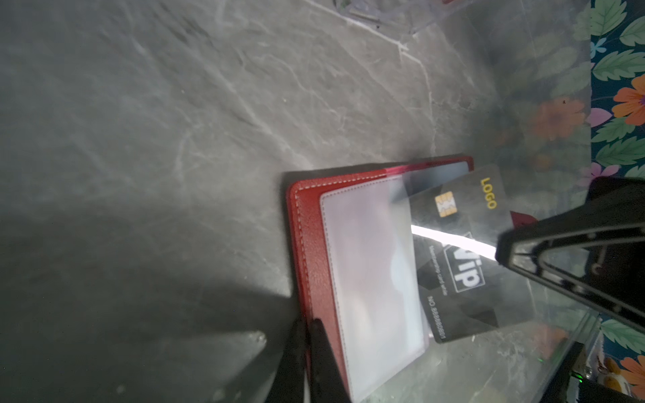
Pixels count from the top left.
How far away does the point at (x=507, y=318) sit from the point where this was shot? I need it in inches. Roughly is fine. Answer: 5
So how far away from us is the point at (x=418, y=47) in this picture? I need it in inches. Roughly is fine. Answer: 6
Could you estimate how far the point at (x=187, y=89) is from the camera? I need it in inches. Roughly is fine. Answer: 3
